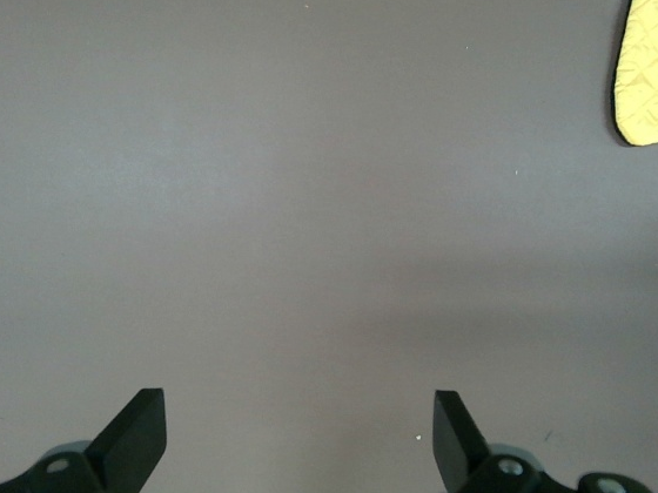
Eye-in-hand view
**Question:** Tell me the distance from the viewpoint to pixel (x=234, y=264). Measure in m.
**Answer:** Somewhere near 0.61 m.

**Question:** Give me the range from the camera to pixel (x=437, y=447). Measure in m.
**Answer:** It's roughly 0.14 m from the lens.

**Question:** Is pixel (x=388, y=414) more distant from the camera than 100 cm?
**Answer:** No

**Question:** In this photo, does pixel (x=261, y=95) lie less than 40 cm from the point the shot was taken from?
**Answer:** No

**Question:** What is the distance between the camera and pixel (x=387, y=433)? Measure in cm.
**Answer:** Maybe 64 cm.

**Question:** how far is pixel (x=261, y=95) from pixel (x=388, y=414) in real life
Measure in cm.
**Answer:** Somewhere around 47 cm.

